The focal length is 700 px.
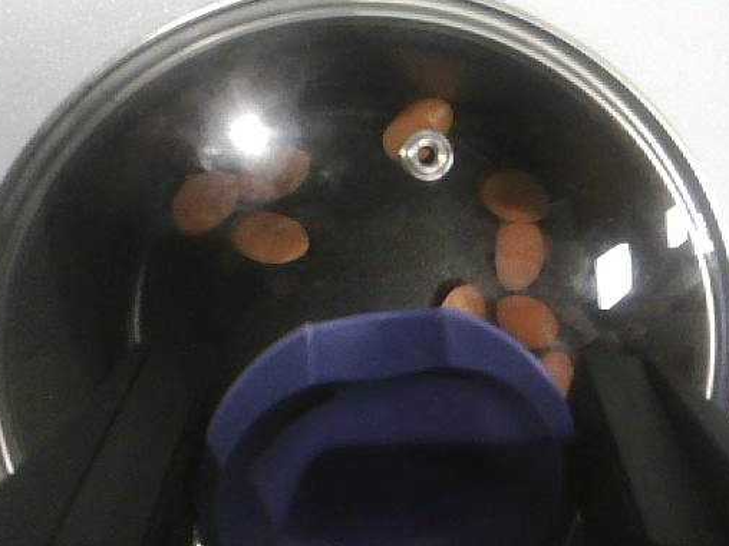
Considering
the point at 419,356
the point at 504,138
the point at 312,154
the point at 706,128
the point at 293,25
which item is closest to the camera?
the point at 419,356

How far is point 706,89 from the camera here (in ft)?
0.790

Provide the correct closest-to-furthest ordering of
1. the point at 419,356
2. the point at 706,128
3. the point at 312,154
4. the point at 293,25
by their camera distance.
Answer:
1. the point at 419,356
2. the point at 293,25
3. the point at 312,154
4. the point at 706,128

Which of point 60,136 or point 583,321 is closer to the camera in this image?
point 60,136

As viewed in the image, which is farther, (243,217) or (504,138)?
(243,217)

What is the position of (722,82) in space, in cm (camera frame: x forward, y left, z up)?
(24.1, -12.5, 6.7)

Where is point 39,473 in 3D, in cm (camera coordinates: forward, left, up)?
(8.3, 3.7, -2.3)

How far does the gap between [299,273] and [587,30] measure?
127 mm

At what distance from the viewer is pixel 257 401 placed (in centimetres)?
9.8

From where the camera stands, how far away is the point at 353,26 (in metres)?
0.144

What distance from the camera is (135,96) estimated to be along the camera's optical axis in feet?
0.469

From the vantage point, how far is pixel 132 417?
0.307 ft

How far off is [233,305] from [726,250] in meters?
0.145

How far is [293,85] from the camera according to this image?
0.201 m

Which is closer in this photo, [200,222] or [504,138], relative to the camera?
[504,138]

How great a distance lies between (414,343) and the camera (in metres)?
0.097

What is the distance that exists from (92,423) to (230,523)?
0.078ft

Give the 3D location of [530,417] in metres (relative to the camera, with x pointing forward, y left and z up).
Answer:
(0.099, -0.023, -0.020)

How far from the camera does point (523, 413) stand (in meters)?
0.099

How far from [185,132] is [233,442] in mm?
130

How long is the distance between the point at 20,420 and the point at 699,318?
6.04 inches

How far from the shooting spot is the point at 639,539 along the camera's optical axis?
0.081m

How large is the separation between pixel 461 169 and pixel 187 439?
0.147m
